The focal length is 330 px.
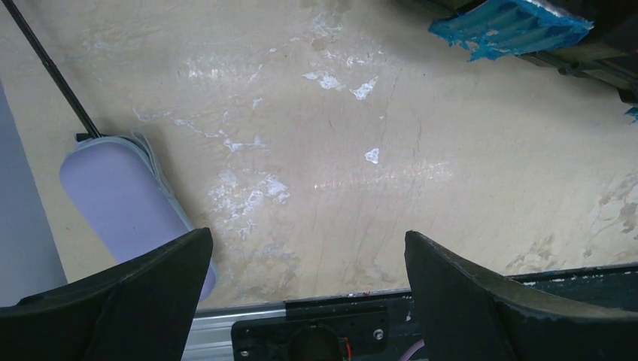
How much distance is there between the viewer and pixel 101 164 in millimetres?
269

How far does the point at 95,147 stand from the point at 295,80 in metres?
0.183

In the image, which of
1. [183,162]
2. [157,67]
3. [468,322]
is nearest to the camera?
[468,322]

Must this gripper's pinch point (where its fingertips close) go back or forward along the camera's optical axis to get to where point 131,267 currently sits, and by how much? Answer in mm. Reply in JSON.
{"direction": "back", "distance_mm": 54}

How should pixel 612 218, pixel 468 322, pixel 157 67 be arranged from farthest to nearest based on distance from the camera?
pixel 612 218 > pixel 157 67 > pixel 468 322

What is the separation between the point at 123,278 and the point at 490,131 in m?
0.379

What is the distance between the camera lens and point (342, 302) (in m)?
0.412

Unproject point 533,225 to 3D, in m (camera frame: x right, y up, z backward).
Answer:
(0.274, -0.057, -0.419)

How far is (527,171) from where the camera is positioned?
390 mm

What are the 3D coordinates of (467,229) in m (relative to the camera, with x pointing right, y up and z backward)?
(0.181, -0.060, -0.406)

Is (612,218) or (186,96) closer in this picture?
(186,96)

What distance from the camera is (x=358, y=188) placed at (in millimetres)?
364

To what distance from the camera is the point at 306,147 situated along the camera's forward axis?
1.112ft

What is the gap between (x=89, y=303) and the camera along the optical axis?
7.0 cm

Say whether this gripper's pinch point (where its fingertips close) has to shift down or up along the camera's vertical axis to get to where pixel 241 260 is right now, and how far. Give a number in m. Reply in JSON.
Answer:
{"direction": "down", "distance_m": 0.066}

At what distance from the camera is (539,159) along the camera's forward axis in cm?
38.7

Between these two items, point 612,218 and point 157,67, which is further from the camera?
point 612,218

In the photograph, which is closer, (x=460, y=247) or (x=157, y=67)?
(x=157, y=67)

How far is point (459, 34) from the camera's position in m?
0.236

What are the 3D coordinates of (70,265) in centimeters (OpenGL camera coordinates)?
(-27.2, -9.0, -34.4)

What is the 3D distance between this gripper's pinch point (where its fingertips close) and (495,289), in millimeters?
85

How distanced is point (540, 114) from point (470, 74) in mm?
104

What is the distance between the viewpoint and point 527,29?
0.197 m

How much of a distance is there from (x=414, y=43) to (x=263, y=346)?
0.393 meters

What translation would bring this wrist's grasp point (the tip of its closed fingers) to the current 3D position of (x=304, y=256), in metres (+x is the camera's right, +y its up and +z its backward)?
(-0.015, -0.064, -0.235)

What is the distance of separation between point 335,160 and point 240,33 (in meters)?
0.153

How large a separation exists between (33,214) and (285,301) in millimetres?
282
